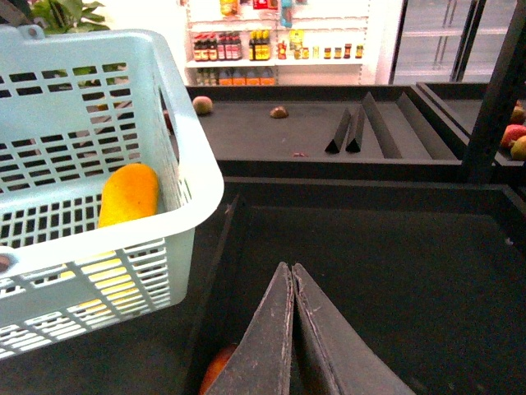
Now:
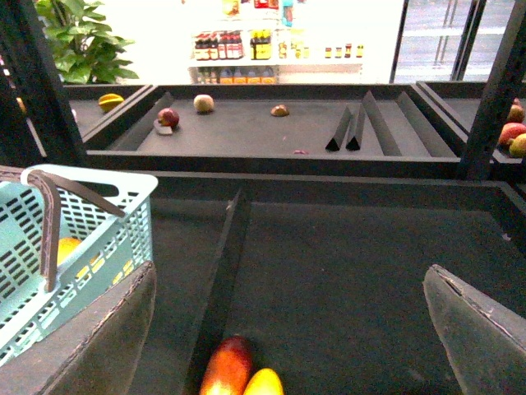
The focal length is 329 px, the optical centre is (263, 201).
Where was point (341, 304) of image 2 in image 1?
[341, 310]
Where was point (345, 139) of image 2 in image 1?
[345, 141]
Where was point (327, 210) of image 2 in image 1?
[327, 213]
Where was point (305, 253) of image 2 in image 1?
[304, 258]
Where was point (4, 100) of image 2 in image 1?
out of view
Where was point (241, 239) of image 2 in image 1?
[239, 244]
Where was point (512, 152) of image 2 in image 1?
[513, 154]
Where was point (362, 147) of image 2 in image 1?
[361, 150]
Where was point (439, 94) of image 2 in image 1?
[439, 95]
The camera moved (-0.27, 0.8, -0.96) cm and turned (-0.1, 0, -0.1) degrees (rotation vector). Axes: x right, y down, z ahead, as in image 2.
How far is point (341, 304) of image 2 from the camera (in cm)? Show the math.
Match in image 1: (341, 310)
Lens distortion: small
Corrected for the turn = (341, 310) rotated by (0.1, 0, 0.1) degrees = (341, 309)
Disparity in y = 309 − 304 = 5 px, too small to triangulate
Depth ≈ 58.2 cm
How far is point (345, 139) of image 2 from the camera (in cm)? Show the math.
Match in image 1: (345, 141)
Lens distortion: small
Corrected for the turn = (345, 141) rotated by (0.1, 0, 0.1) degrees = (345, 141)
Disparity in y = 141 − 139 = 2 px, too small to triangulate
Depth ≈ 114.8 cm
